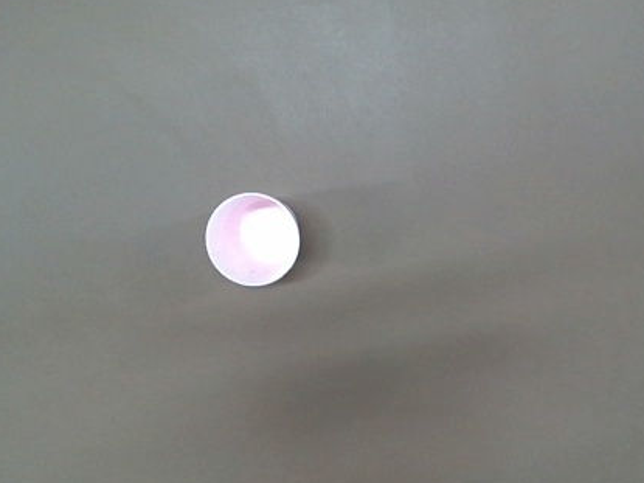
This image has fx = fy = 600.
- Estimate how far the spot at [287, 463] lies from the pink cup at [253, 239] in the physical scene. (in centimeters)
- Roughly 23.2 cm.
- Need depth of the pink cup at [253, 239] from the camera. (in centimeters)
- It's roughly 57.6 cm from the lens.
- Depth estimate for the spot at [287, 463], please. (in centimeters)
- I'd say 60.8 cm.
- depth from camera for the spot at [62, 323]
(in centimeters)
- It's about 60.4 cm away.
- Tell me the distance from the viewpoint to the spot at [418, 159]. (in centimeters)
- It's about 56.1 cm away.
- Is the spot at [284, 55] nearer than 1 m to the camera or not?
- yes
